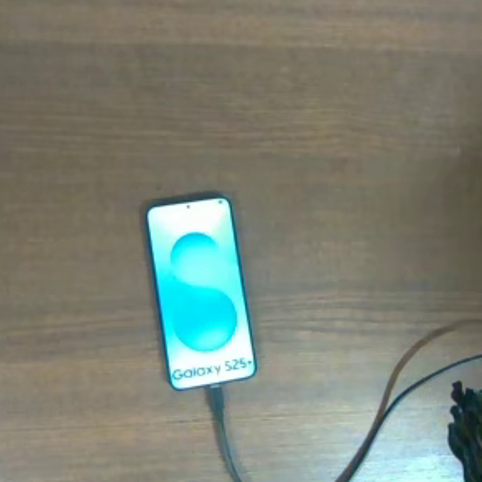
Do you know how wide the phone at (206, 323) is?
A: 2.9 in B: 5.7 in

A

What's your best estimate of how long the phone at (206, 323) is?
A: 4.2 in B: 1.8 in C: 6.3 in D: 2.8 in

C

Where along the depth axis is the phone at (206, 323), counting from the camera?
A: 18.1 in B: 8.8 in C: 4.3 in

A

